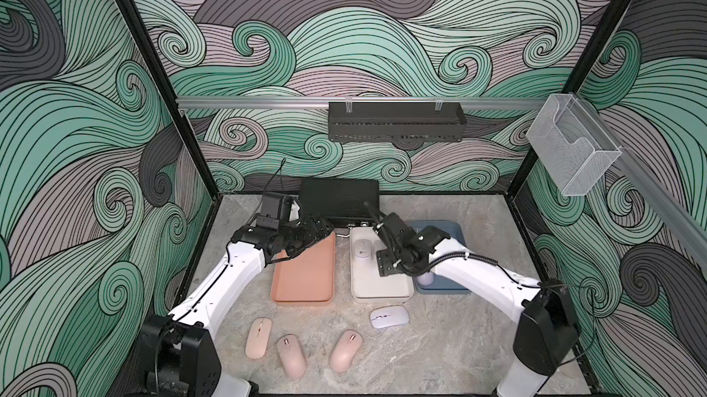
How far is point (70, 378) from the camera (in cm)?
63.3
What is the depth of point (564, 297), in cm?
46.8
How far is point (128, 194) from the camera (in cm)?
80.6
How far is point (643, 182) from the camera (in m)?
0.69
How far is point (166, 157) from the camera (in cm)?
96.5
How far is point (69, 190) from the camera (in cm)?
62.8
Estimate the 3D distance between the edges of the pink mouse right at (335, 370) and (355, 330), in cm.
11.2
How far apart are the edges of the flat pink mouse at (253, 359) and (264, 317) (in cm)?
11.1
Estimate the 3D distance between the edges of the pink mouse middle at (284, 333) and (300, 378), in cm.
12.0
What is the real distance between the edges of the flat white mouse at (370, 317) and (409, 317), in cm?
11.5
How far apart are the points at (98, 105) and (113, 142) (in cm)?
8.5
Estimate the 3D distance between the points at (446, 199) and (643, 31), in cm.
69.9
